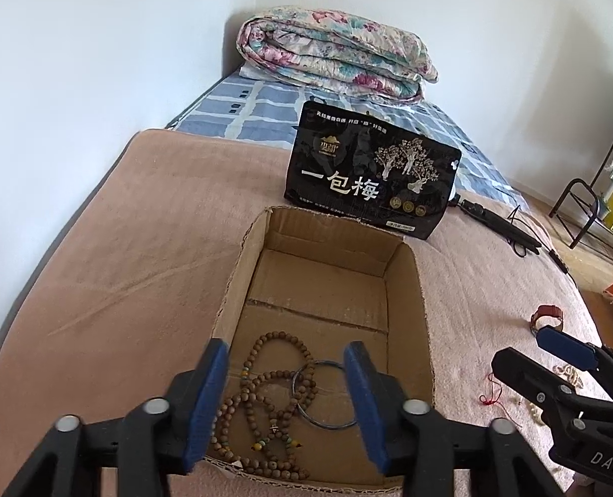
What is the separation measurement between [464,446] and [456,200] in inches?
23.09

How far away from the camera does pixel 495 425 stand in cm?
6.2

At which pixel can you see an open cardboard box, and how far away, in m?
(424, 339), 0.251 m

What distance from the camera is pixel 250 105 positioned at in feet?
2.575

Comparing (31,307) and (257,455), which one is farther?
(31,307)

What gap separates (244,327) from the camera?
0.931 ft

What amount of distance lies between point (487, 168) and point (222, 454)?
1.077 meters

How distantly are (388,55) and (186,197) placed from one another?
93.1 centimetres

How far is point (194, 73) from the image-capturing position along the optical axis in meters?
0.710

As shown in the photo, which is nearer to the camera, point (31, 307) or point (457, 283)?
point (31, 307)

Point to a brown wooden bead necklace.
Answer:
(261, 408)

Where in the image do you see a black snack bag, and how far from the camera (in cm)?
[370,181], 42.2 cm

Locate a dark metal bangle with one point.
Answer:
[326, 393]

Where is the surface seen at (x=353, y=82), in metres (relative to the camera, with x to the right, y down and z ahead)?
(0.181, -0.618, 1.023)

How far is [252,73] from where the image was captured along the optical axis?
38.58 inches

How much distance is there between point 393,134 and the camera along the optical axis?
0.389 metres

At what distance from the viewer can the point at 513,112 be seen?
57.04 inches

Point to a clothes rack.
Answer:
(600, 172)

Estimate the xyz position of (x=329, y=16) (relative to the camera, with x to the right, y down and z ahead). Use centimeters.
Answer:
(9.5, -81.3, 85.6)

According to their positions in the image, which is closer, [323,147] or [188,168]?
[323,147]

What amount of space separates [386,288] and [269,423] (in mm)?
207

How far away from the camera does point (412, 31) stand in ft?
4.025
